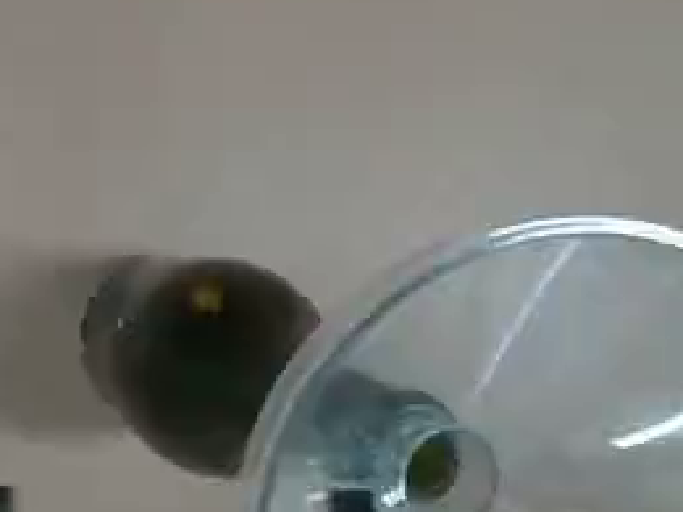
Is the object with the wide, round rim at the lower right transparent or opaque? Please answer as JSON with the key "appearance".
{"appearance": "transparent"}
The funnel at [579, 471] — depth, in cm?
~23.9 cm
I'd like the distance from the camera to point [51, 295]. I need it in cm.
~49.7 cm
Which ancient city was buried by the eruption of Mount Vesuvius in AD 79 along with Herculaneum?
Pompeii was buried by that eruption.
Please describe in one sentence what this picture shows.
The picture shows a dark, rounded object beside a transparent, wide-rimmed object resembling a funnel, both against a plain greyish-beige surface.
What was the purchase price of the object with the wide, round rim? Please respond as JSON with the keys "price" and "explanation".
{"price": null, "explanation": "The purchase price cannot be determined from the photo."}
